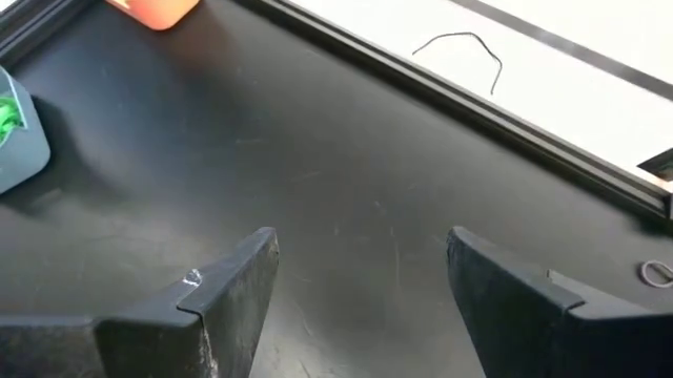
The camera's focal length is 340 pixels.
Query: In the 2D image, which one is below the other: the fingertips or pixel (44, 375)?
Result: In the 2D image, pixel (44, 375) is below the fingertips.
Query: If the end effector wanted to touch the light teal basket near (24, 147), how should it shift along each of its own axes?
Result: Go 33.3 cm to the left, 2.8 cm down and 24.6 cm forward.
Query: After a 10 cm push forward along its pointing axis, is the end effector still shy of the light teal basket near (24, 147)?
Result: Yes
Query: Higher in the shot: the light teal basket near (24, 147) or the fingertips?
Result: In the shot, the light teal basket near (24, 147) appears higher than the fingertips.
